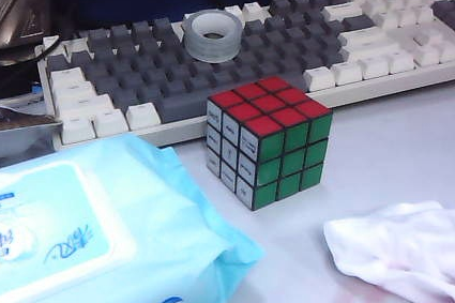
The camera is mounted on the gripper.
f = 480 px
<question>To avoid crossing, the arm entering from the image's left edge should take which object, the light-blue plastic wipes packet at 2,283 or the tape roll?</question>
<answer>the light-blue plastic wipes packet</answer>
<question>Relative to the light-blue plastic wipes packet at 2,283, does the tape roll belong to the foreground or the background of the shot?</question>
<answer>the background</answer>
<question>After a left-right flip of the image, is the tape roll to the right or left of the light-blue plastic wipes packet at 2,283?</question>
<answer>left</answer>
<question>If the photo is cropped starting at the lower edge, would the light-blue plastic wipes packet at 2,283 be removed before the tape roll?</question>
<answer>yes</answer>
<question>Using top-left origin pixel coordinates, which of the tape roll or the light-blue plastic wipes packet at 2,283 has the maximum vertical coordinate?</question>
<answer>the light-blue plastic wipes packet</answer>
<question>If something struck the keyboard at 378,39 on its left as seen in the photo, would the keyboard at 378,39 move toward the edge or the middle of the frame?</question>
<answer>the edge</answer>
